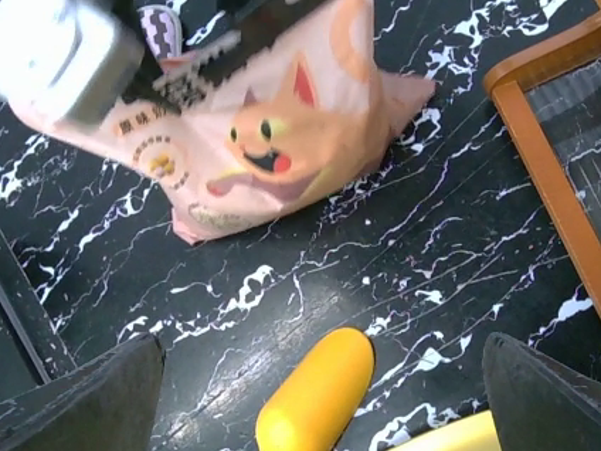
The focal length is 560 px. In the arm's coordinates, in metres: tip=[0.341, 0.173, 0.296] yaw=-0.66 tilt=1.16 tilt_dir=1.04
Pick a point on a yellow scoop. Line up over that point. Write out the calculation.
Yellow scoop: pixel (302, 421)
Spot straight below the gripper: (437, 401)
Gap right in the image ≈ -0.092 m
Gap up in the image ≈ -0.015 m
Image right, in the arm's axes = (cos(yaw), sin(yaw)) = (cos(-0.66), sin(-0.66)) = (0.790, -0.613)
Image up, in the arm's axes = (-sin(yaw), cos(yaw)) = (0.613, 0.790)
Move = gap right * image right + gap up * image up = -0.092 * (0.790, -0.613) + (-0.015) * (0.613, 0.790) = (-0.082, 0.045) m
Target = tip + move = (0.341, 0.173) + (-0.082, 0.045) = (0.259, 0.218) m
Length of the move = sqrt((-0.082)^2 + 0.045^2) = 0.094 m
Already lined up (within 0.02 m)? 0.094 >= 0.02, so no
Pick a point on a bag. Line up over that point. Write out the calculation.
Bag: pixel (308, 119)
Spot straight below the gripper: (437, 401)
Gap right in the image ≈ -0.062 m
Gap up in the image ≈ 0.177 m
Image right, in the arm's axes = (cos(yaw), sin(yaw)) = (cos(-0.66), sin(-0.66)) = (0.790, -0.613)
Image up, in the arm's axes = (-sin(yaw), cos(yaw)) = (0.613, 0.790)
Move = gap right * image right + gap up * image up = -0.062 * (0.790, -0.613) + 0.177 * (0.613, 0.790) = (0.060, 0.178) m
Target = tip + move = (0.341, 0.173) + (0.060, 0.178) = (0.401, 0.351) m
Length of the move = sqrt(0.060^2 + 0.178^2) = 0.188 m
Already lined up (within 0.02 m)? 0.188 >= 0.02, so no
